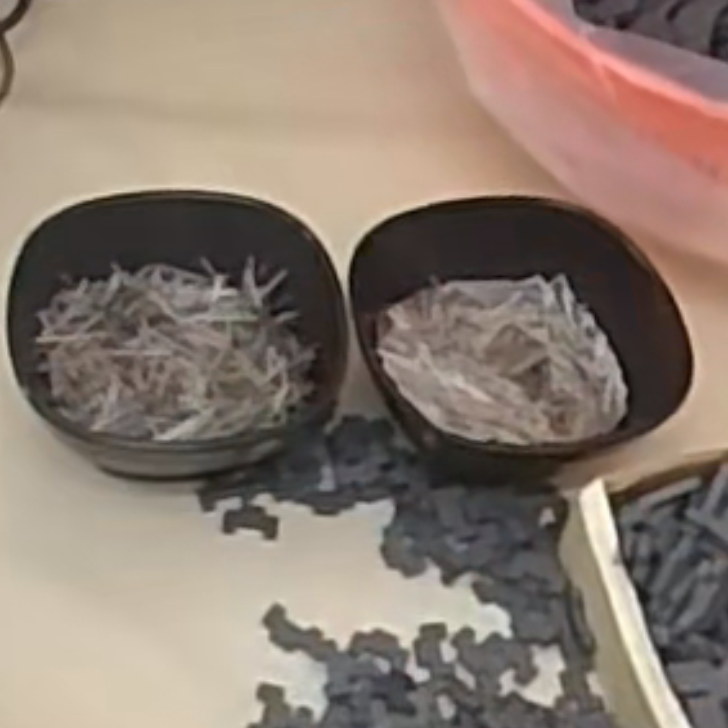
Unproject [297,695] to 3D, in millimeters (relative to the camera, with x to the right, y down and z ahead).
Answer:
(-20, 97, 481)

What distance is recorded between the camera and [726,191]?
0.527 metres

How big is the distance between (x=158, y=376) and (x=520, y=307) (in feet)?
0.435

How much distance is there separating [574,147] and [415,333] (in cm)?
8.4

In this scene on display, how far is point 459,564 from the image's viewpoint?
1.688 ft

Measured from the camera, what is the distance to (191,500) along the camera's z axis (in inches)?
20.54

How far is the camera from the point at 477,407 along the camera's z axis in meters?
0.530

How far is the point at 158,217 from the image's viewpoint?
543mm

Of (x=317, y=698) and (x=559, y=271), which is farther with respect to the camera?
(x=559, y=271)

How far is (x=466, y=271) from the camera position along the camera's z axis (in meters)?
0.568

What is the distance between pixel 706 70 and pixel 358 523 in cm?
18.9

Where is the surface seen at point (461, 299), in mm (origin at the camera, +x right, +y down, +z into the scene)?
(34, -23, 562)

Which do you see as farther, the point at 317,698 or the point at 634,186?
the point at 634,186

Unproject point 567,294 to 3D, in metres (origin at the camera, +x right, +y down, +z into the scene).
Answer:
(0.071, -0.025, 0.564)

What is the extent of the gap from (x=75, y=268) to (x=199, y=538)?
0.103m

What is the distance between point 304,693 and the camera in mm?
482

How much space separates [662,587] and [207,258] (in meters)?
0.188

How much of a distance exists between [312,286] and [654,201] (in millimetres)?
122

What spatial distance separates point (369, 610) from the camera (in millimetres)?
500

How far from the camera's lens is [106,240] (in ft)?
1.781
